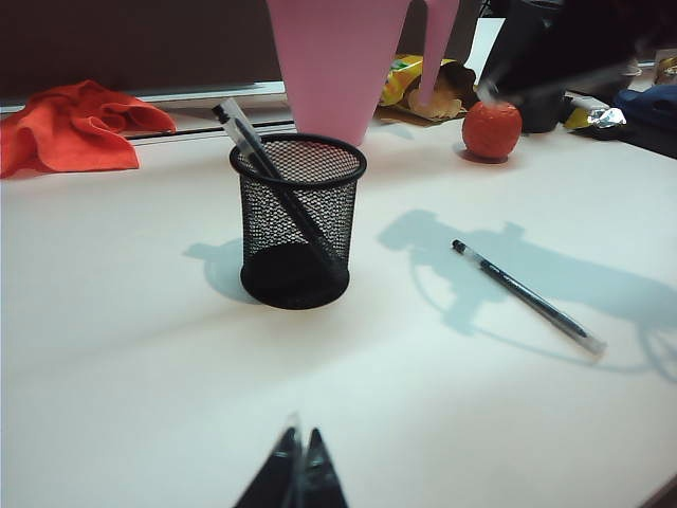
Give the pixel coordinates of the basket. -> 299,222
